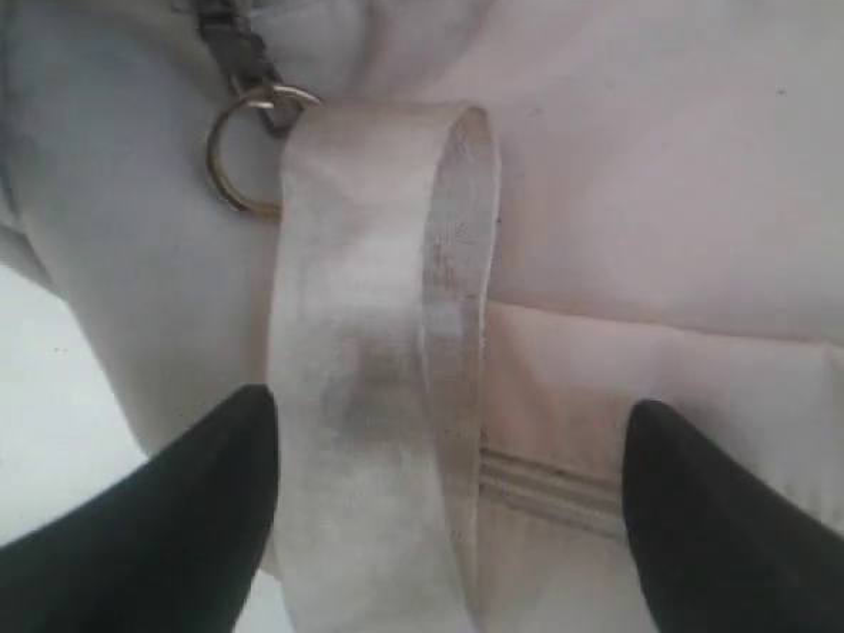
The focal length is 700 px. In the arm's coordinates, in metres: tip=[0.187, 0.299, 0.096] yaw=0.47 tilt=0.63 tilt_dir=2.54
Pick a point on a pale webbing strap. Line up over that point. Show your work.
Pale webbing strap: pixel (388, 183)
Going straight down, the gripper lands at: (451, 446)
Error right in the picture ≈ -0.007 m
Error up in the picture ≈ 0.043 m
Picture right, in the arm's axes = (cos(yaw), sin(yaw)) = (cos(0.47), sin(0.47)) = (0.892, 0.453)
Picture up, in the arm's axes = (-sin(yaw), cos(yaw)) = (-0.453, 0.892)
Move = error right × picture right + error up × picture up = -0.007 × (0.892, 0.453) + 0.043 × (-0.453, 0.892) = (-0.026, 0.035) m
New position = tip + move = (0.187, 0.299) + (-0.026, 0.035) = (0.161, 0.334) m
Length of the move = √((-0.026)² + 0.035²) = 0.044 m
Lined up before the move (within 0.02 m)? 0.044 ≥ 0.02, so no
